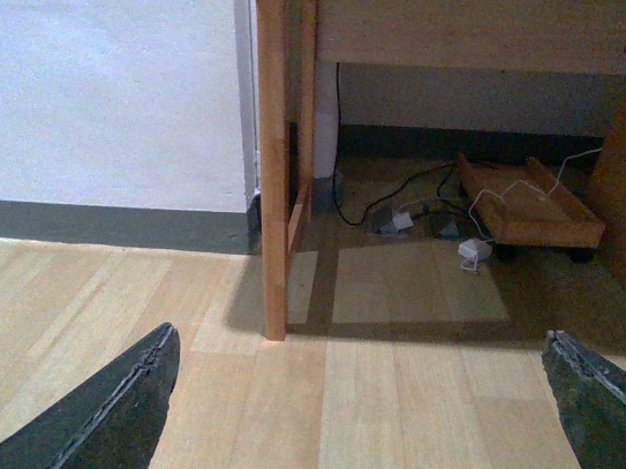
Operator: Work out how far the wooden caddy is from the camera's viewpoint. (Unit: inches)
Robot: In this image, the depth of the wooden caddy is roughly 47 in.
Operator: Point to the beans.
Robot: No beans in view, so I can't say.
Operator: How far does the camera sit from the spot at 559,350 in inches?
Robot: Relative to the camera, the spot at 559,350 sits at a depth of 4 in.
